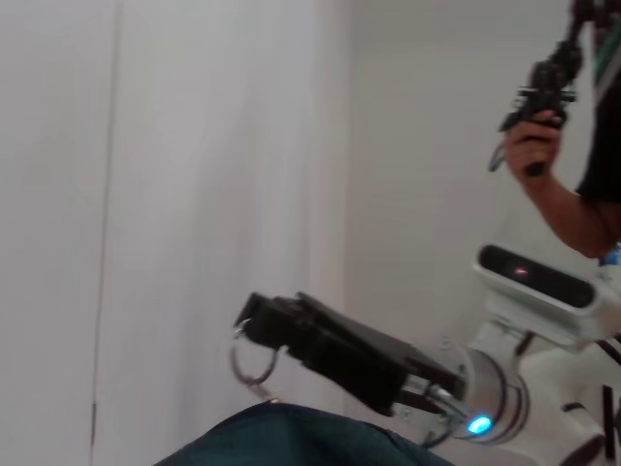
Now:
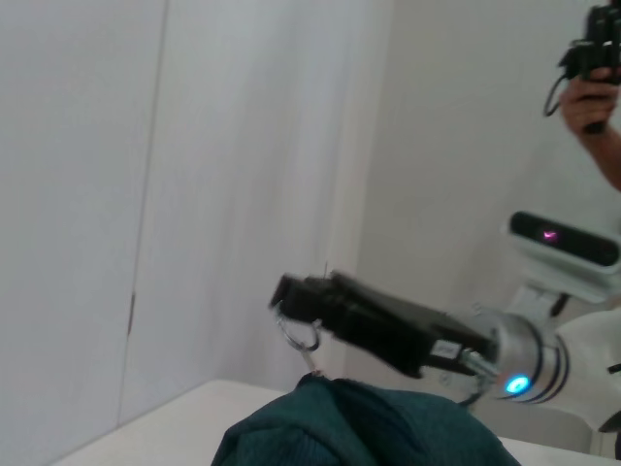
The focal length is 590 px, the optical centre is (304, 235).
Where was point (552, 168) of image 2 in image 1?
[518, 231]
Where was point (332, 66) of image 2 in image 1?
[288, 159]
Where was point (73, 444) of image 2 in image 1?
out of view
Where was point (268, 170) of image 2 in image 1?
[232, 262]
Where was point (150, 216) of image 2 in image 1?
[108, 319]
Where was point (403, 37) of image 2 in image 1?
[357, 126]
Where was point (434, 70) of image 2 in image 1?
[391, 153]
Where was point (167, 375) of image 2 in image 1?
out of view
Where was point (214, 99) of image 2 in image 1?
[168, 200]
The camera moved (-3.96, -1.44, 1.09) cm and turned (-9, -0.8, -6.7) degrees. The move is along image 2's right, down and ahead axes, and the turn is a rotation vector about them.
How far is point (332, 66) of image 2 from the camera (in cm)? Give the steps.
In image 1: (288, 159)
Lens distortion: small
Corrected for the turn = (288, 159) rotated by (9, 0.8, 6.7) degrees = (311, 61)
Disparity in x = 311 - 332 = -21 px
Pixels from centre = 311 - 304 = 7 px
Depth = (focal length * move right - pixels from centre * move ahead) / disparity = (590 * (-3.96) - 7 * 1.09) / (-21) = (-2336.4 - 7.63) / (-21) = -2344.03 / (-21) = 111.6 cm
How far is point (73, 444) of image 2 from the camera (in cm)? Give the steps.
In image 1: out of view, so can't triangulate
Depth ~ 54.7 cm
